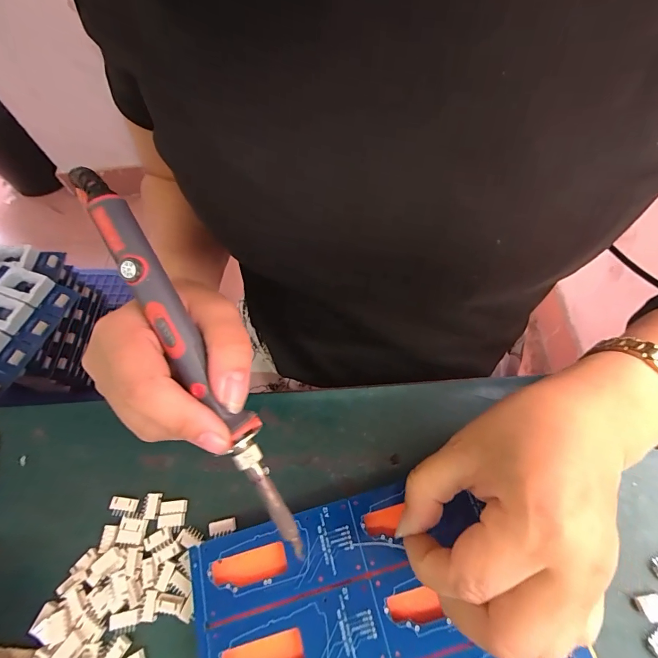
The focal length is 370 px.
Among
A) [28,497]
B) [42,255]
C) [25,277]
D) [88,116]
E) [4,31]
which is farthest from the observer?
[88,116]

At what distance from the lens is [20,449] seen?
26.4 cm

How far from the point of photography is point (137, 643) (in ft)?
0.69

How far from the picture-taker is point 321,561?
0.20 meters

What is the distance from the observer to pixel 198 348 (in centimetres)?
17.7

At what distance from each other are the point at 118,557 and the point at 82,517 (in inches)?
1.54

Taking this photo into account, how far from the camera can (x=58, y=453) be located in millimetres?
262

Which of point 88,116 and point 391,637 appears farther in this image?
point 88,116

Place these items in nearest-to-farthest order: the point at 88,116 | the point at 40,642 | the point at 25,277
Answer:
the point at 40,642 → the point at 25,277 → the point at 88,116

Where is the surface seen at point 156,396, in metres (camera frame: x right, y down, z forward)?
(-0.071, 0.028, 0.152)

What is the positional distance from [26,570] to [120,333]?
186 millimetres

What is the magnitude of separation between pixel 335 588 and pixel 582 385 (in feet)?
0.54

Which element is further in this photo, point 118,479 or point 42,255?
point 42,255

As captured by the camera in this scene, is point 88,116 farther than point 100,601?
Yes

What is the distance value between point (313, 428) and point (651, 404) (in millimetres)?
190

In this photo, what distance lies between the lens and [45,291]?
472 millimetres

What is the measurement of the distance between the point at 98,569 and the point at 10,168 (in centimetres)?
173.5

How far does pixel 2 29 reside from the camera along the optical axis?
104.3 centimetres

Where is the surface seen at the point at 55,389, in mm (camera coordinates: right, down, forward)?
(-439, 98, 594)

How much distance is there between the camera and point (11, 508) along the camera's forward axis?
24.4cm

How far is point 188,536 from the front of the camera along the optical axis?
0.752 ft

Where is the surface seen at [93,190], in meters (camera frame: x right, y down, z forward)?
(-0.111, -0.066, 0.175)

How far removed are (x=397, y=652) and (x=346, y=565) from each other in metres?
0.04
